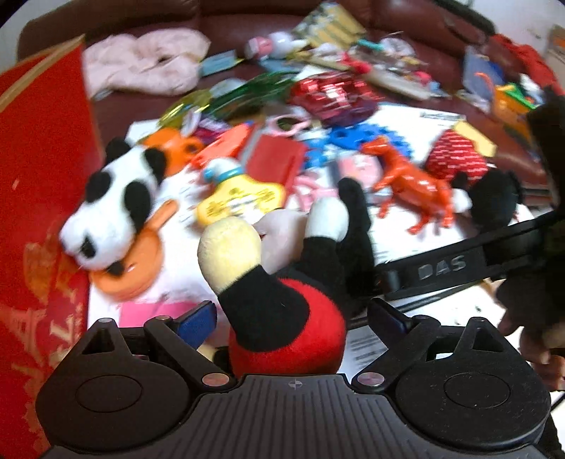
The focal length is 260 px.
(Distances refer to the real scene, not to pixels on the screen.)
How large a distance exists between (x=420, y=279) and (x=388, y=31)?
1250 millimetres

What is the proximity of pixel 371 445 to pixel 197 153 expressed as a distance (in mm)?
368

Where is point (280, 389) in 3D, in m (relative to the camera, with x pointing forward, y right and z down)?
(0.058, -0.003, 0.037)

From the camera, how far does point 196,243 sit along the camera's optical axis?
0.276 meters

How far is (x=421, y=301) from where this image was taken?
267 mm

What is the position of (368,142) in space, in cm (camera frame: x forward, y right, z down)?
(35.9, 11.1, -14.3)

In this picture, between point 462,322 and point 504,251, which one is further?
point 462,322

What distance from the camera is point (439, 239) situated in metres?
0.325

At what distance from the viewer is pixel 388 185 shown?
333 mm

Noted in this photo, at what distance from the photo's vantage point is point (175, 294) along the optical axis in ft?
0.785

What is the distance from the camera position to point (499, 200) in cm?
28.1

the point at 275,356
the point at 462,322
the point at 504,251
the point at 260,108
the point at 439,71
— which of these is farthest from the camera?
the point at 439,71

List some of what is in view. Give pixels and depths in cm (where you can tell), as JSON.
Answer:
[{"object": "red dotted plush", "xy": [456, 159], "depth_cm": 30.5}, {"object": "black bar marked DAS", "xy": [441, 263], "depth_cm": 9.9}, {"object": "tall red container", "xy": [42, 177]}, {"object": "panda plush", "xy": [113, 201], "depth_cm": 20.2}]

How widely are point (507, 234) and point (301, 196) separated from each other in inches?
10.27

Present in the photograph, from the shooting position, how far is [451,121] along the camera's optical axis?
52.6 cm

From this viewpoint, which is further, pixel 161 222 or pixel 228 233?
pixel 161 222

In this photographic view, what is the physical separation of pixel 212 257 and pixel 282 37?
892mm

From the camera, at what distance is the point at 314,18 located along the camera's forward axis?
73.9 centimetres
